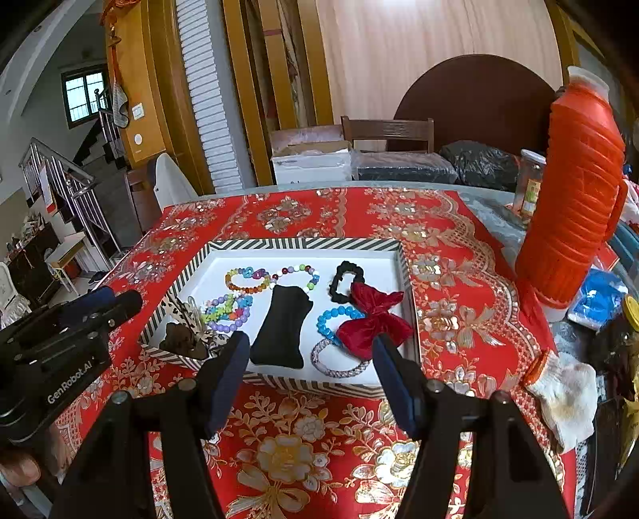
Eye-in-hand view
1. Which is farther out, the spot at pixel (212, 179) or the tray near (399, 257)?
The spot at pixel (212, 179).
2. Please tell me the depth of the spot at pixel (265, 205) as seen from the camera. Round it. Write numbers in words.
Sixty centimetres.
3. Which of the two, the spot at pixel (154, 146) or the spot at pixel (196, 388), is further from the camera?
The spot at pixel (154, 146).
4. camera to the spot at pixel (230, 351) longer than camera to the spot at pixel (148, 415)? (Y/N)
Y.
5. What depth does the camera see the spot at pixel (187, 326) at? Round it. Write numbers in words.
Twenty-seven centimetres.
6. So how far is the tray near (399, 257) from the spot at pixel (154, 146)? Round it. Write numbers in words.
One hundred thirty-six centimetres.
